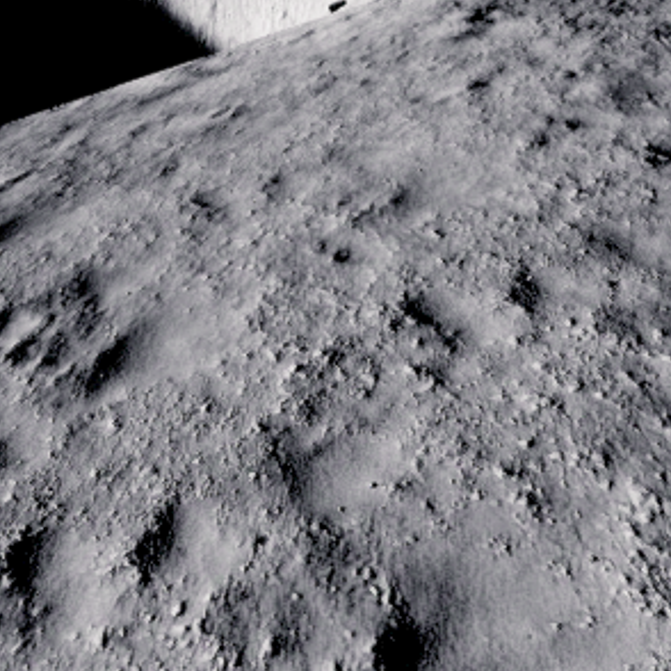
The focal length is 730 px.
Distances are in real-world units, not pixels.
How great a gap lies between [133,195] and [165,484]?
19.2 ft

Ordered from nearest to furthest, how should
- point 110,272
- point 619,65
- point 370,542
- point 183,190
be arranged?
point 370,542 → point 110,272 → point 183,190 → point 619,65

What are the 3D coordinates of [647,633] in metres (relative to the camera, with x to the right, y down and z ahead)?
(1.71, 1.65, 4.57)

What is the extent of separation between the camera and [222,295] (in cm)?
790

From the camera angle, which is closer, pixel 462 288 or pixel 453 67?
pixel 462 288

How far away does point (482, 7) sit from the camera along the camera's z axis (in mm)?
15422

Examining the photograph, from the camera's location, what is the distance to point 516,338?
22.1 feet

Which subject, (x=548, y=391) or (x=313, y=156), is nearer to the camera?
(x=548, y=391)

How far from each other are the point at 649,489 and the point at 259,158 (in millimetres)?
7328

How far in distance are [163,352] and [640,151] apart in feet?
20.4

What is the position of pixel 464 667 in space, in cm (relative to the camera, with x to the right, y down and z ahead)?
(70, 187, 450)

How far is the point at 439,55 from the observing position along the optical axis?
13.3 metres

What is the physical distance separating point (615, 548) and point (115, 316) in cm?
528

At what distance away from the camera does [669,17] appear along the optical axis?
13000 mm

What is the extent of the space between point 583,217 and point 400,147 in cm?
310

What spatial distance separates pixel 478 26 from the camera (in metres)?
14.4

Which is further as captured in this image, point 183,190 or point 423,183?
point 183,190

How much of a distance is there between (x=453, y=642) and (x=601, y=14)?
12.6 meters

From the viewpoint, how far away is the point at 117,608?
196 inches

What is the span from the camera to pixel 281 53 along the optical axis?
1556 centimetres

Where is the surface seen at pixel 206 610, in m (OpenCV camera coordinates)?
(-0.88, 1.79, 4.92)

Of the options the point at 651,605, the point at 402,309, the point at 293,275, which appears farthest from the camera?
the point at 293,275

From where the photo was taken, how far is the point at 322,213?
9.09 meters
